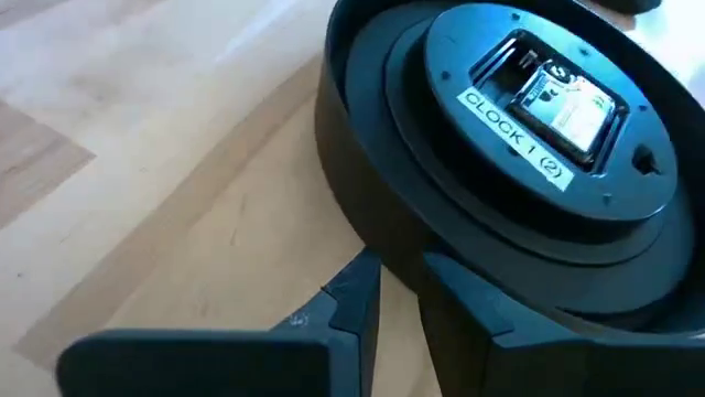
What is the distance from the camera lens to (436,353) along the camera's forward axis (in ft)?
0.234

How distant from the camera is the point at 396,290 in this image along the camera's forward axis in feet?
0.434

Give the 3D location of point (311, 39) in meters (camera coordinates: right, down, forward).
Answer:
(-0.023, -0.085, 0.186)

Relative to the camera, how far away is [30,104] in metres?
0.124

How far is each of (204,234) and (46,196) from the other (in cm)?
4.8

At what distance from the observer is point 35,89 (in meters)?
0.128

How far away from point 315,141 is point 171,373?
127 mm

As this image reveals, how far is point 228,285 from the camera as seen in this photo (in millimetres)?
117

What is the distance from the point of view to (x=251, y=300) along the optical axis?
0.116m

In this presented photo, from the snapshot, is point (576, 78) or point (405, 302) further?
point (576, 78)

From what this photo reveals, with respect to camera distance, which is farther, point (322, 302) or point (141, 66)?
point (141, 66)

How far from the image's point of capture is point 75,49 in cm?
14.0

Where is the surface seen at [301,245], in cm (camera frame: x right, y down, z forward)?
(-2.0, 1.6, 13.1)

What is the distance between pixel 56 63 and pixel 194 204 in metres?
0.080

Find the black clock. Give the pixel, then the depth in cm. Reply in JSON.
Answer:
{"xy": [497, 165], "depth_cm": 13.0}

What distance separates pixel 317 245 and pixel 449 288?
0.067 meters

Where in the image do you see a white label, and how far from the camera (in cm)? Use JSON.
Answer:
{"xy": [513, 137], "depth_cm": 13.9}

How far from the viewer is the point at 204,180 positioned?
0.426 ft
